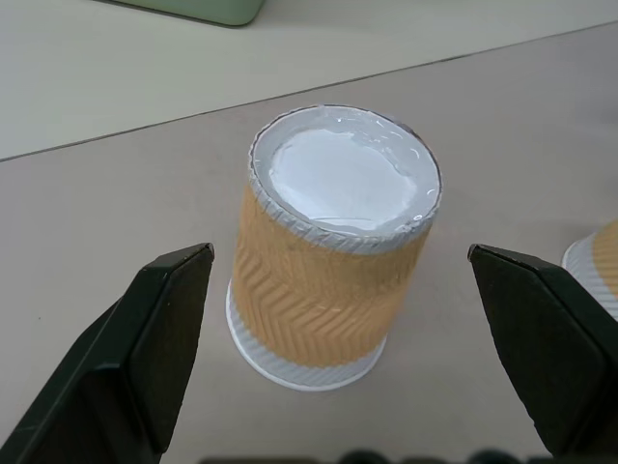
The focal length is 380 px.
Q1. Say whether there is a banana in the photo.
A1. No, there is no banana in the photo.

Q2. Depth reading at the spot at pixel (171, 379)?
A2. Approximately 0.073 m

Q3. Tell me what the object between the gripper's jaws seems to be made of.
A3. It seems to be made of paper or cardboard, with a textured outer layer.

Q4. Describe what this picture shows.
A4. A tan and white textured paper cup stands on a light grey surface between two dark gripper jaws, with part of a similar object at the right edge and part of a green object at the top.

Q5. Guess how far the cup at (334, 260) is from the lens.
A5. Approximately 0.108 m

